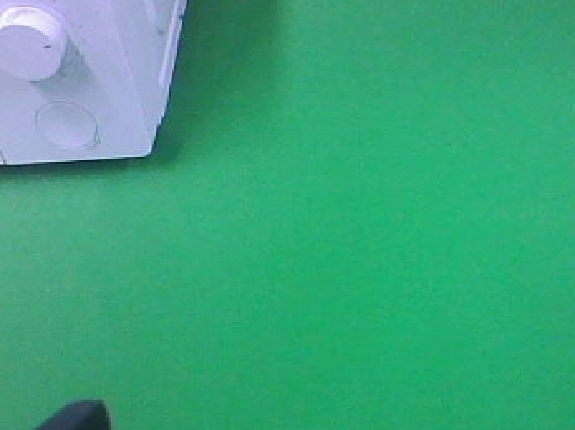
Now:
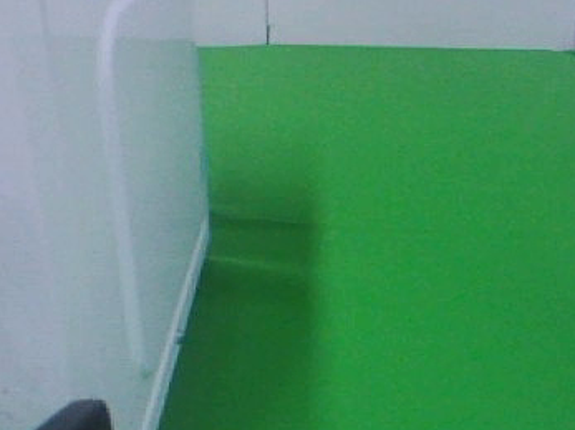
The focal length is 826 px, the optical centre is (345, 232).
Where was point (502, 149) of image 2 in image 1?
out of view
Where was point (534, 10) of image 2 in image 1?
out of view
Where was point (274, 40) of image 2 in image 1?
out of view
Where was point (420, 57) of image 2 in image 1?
out of view
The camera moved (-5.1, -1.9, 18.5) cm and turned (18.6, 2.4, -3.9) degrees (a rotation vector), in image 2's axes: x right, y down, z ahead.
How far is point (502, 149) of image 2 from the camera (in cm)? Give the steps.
Match in image 1: out of view, so can't triangulate
Estimated depth ~ 63.4 cm
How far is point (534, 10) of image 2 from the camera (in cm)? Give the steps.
Match in image 1: out of view, so can't triangulate
Estimated depth ~ 84.5 cm
